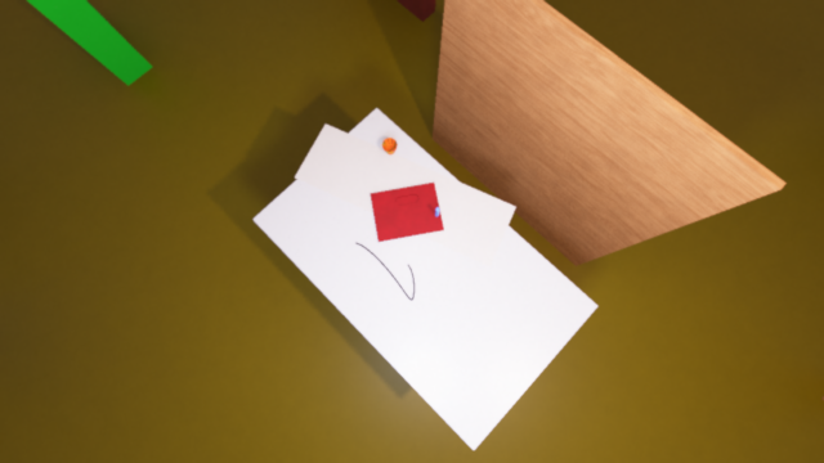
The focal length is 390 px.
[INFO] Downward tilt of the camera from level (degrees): 76
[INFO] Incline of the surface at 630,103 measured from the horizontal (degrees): 90
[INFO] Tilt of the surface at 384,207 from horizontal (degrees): 0
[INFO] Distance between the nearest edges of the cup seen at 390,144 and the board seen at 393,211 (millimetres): 115
